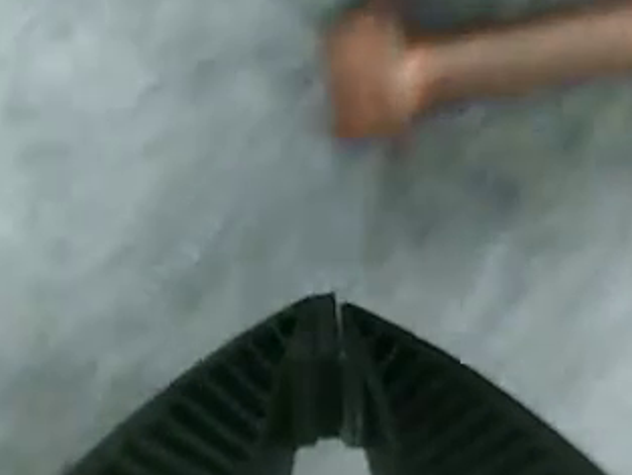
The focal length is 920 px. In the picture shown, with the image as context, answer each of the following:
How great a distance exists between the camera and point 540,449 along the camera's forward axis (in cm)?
9.8

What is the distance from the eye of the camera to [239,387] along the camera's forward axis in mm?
113

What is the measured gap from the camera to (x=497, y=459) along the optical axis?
98 mm

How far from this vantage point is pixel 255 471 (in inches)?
3.99

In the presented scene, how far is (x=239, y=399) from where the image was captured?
112mm

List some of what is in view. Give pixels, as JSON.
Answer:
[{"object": "copper bolt", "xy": [618, 39]}]
